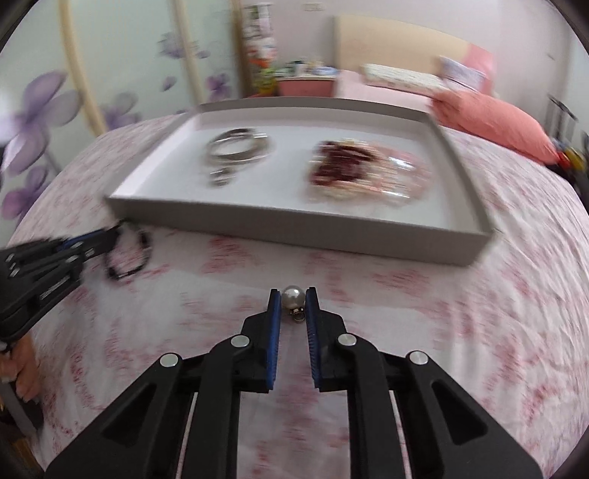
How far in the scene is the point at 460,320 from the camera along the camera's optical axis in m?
0.11

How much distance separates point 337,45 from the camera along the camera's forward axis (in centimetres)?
142.5

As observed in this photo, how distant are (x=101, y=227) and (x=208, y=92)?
1.66 m

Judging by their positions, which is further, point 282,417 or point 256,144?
point 256,144

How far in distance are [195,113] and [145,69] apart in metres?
1.09

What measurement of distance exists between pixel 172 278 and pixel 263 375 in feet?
0.36

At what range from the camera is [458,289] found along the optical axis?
0.12 metres

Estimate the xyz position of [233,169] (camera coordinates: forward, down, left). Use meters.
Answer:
(0.214, -0.068, 0.059)

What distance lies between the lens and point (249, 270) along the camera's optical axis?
14.5cm

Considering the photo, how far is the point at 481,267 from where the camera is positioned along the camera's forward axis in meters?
0.13

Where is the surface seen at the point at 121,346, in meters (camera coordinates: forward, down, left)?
(0.110, 0.072, 0.115)

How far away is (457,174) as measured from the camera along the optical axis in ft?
0.54

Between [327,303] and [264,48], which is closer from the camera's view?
[327,303]

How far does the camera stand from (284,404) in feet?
0.31

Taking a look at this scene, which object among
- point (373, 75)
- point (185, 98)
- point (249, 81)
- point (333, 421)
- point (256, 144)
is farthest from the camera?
point (249, 81)

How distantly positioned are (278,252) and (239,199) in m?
0.06

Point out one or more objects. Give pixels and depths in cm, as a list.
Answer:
- pearl pendant (292, 297): 11.9 cm

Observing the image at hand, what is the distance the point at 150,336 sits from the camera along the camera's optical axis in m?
0.12
